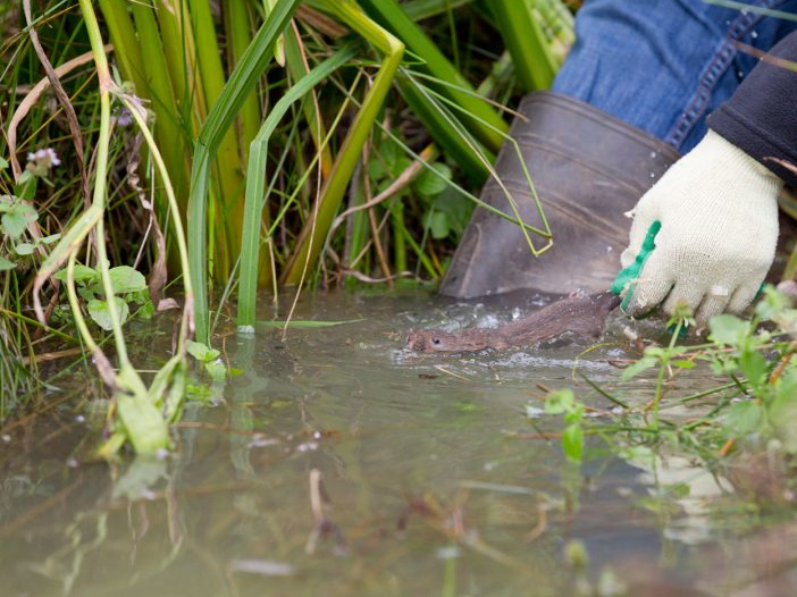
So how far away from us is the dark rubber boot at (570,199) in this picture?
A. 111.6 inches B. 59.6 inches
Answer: B.
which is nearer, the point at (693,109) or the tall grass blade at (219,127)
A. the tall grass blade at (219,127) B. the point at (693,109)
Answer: A.
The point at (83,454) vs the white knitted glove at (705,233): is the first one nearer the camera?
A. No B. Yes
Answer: B.
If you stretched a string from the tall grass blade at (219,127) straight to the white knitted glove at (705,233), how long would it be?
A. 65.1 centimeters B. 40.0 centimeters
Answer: B.
